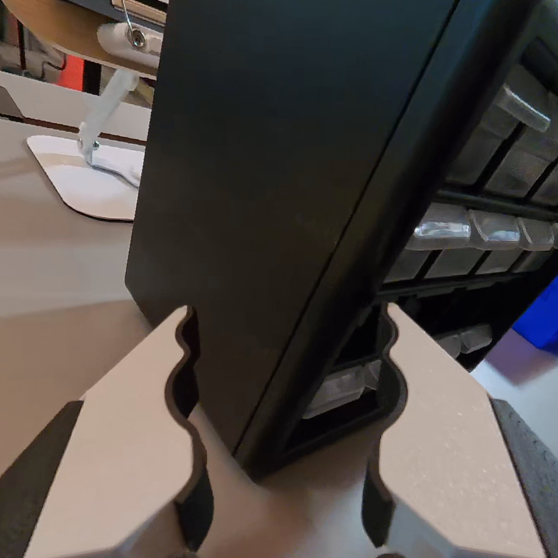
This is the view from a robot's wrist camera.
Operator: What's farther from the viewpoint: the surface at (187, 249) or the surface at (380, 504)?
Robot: The surface at (187, 249)
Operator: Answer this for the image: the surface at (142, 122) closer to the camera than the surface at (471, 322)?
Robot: No
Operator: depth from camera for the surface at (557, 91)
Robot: About 15.5 cm
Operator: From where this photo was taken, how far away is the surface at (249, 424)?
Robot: About 18.0 cm
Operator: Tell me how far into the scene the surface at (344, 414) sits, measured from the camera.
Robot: About 23.2 cm
